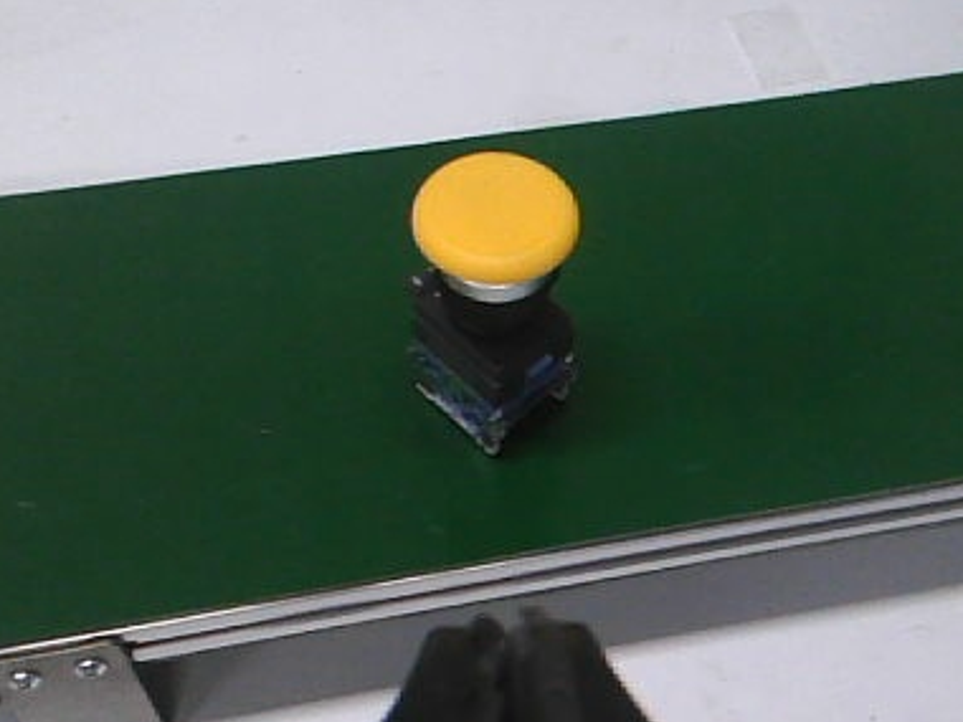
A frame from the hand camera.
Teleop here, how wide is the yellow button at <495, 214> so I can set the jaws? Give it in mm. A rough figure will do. 37 millimetres
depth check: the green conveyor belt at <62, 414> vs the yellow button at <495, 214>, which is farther the green conveyor belt
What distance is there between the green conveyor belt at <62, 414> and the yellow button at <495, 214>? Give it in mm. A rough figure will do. 138 millimetres
